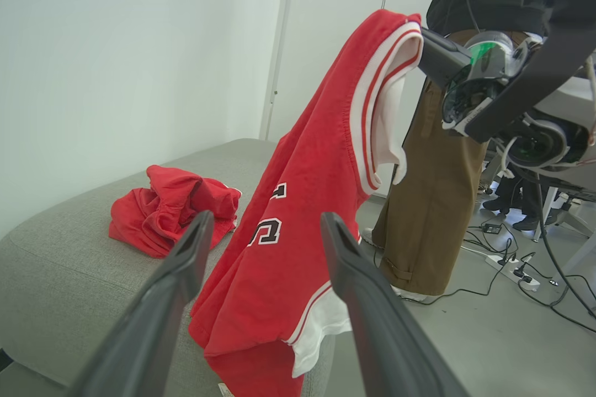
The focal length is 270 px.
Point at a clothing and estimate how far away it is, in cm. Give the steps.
Position in the image: (154, 213)
Edge pixels: (161, 257), (187, 171)
Size in the image = sqrt((187 - 161)^2 + (257 - 171)^2) = 90 px
Actual size: about 12.6 cm
Distance = focal length * actual size / size in the image = 270 * 12.6 / 90 = 37.8 cm
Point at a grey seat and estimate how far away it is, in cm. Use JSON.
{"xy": [68, 274], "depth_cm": 36.0}
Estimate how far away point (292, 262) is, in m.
0.21
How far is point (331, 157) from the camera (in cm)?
20.4
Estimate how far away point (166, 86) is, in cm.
76.1
